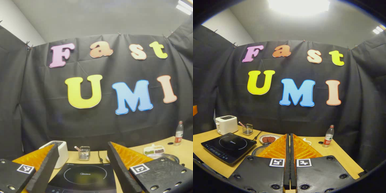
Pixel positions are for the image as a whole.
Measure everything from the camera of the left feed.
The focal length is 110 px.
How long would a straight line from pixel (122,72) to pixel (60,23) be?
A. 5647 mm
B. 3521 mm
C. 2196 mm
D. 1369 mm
C
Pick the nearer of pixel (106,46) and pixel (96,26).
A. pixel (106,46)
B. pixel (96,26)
A
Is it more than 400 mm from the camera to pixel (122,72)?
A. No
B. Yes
B
